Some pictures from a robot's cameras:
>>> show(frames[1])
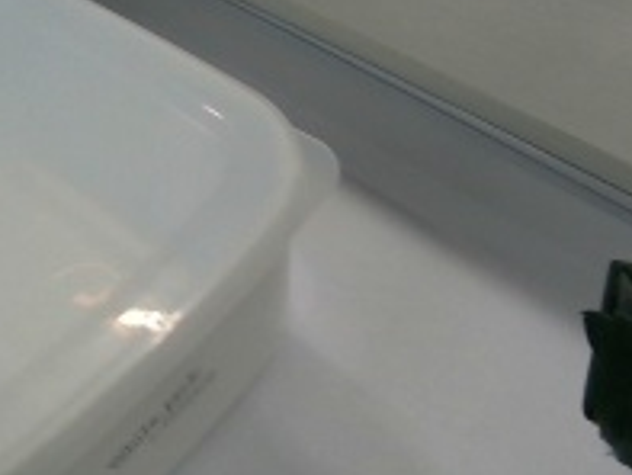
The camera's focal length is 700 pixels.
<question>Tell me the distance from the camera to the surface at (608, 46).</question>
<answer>232 millimeters</answer>
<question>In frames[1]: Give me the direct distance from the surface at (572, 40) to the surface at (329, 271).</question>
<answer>110 millimeters</answer>
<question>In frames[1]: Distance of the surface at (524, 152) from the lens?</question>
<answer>224 millimeters</answer>
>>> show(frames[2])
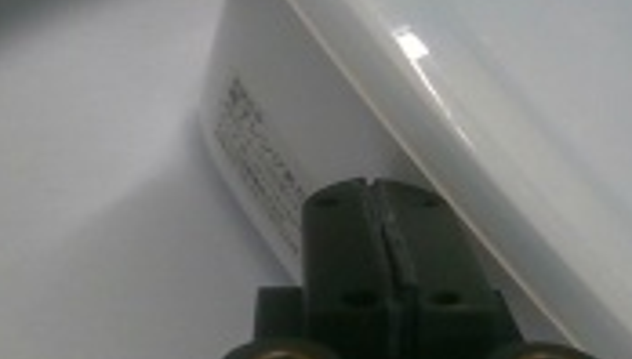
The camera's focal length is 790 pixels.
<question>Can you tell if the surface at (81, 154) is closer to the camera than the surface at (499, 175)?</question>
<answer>no</answer>
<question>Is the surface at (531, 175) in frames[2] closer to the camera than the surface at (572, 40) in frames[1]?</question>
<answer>yes</answer>
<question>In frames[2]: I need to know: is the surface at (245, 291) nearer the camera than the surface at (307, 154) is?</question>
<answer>no</answer>
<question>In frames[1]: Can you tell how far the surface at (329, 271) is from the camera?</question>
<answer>200 millimeters</answer>
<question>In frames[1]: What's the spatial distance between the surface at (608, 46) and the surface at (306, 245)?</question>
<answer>114 millimeters</answer>
